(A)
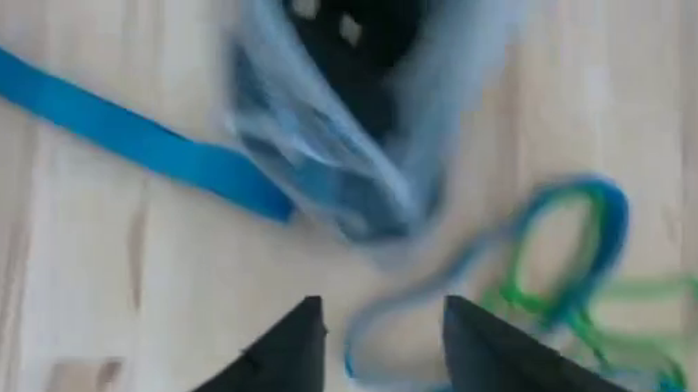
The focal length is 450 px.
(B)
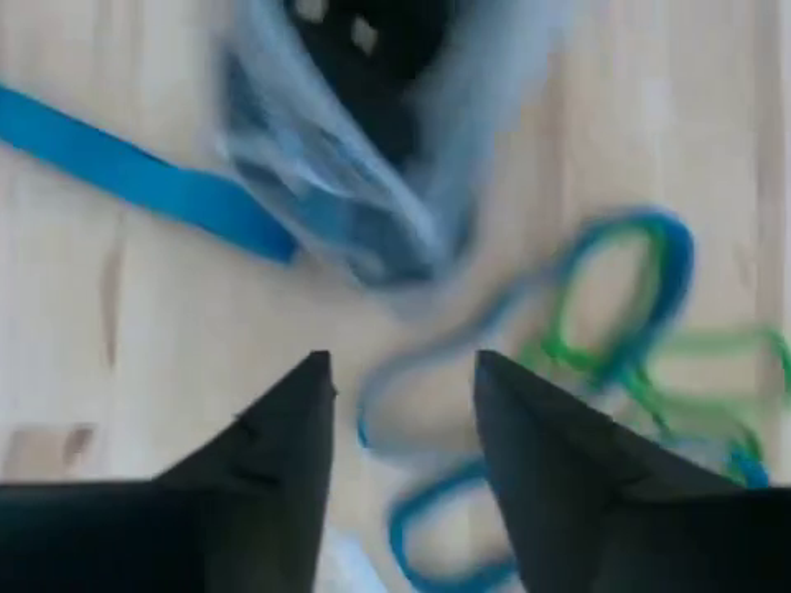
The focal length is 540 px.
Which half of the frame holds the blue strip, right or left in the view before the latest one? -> Left
